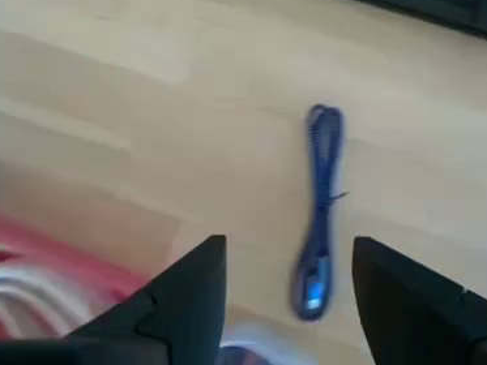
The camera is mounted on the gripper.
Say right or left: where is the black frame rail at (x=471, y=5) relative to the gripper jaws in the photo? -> Right
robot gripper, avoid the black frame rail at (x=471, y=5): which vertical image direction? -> Down
